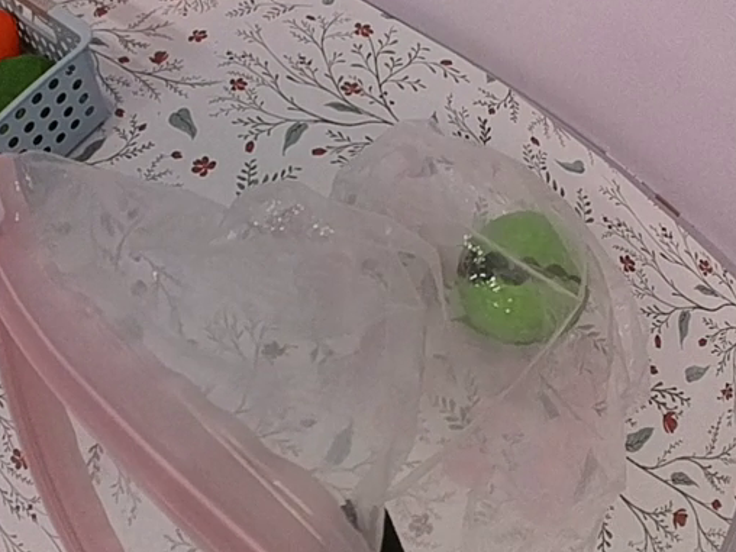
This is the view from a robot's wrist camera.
(1) Which one is deeper in the image, the spot at pixel x=475, y=52 or the spot at pixel x=529, y=383?
Solution: The spot at pixel x=475, y=52
(2) Quick one: depth of the spot at pixel x=207, y=174, in cm? Say it as you would aloud.
Solution: Thirty-three centimetres
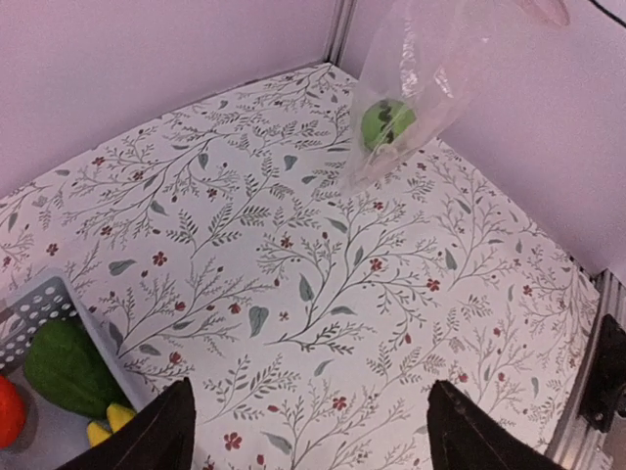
(3) Which one is deeper in the image, the spot at pixel x=166, y=317 or the spot at pixel x=327, y=122?
Solution: The spot at pixel x=327, y=122
(4) Quick one: depth of the spot at pixel x=537, y=138, in cm? Say it as you would aloud.
Solution: Forty-seven centimetres
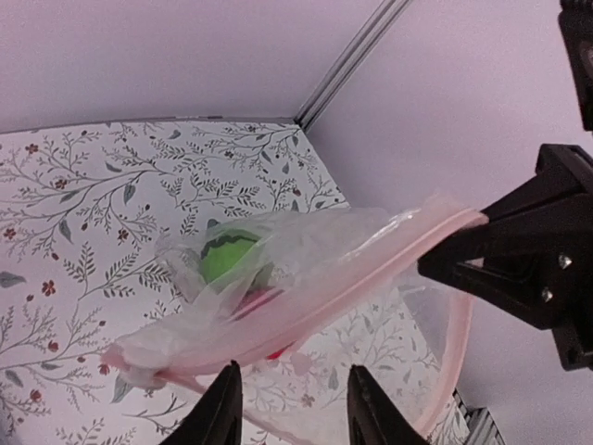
(5) Which one is deeper in the image, the spot at pixel x=257, y=175 or the spot at pixel x=35, y=339?
Solution: The spot at pixel x=257, y=175
(6) Quick one: depth of the spot at pixel x=152, y=128, in cm? Say it as you would aloud.
Solution: Forty-three centimetres
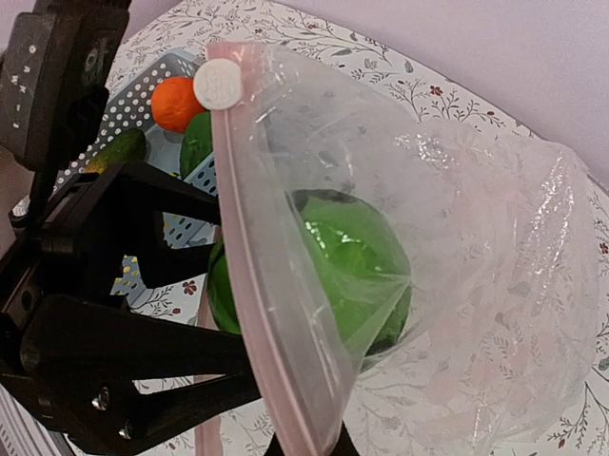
(7) Which one is deeper in the image, the spot at pixel x=549, y=223 or the spot at pixel x=43, y=288?
Solution: The spot at pixel x=549, y=223
(8) Quick one: depth of the spot at pixel x=398, y=370, in cm? Say it as you would aloud.
Solution: Twenty-seven centimetres
